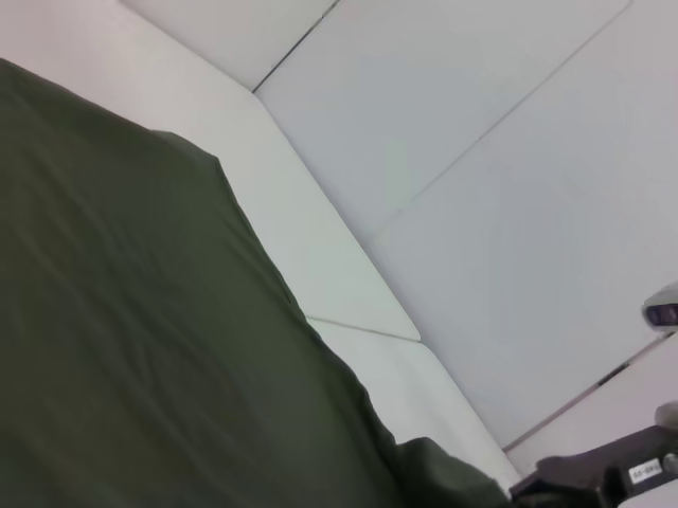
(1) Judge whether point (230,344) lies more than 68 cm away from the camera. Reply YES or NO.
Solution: NO
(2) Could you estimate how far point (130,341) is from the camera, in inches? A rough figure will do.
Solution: 17 in
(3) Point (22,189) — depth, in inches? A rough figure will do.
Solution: 18 in
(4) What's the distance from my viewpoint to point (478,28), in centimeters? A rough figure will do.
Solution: 99 cm
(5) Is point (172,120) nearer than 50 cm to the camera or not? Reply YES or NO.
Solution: NO
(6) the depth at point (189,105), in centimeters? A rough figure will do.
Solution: 85 cm
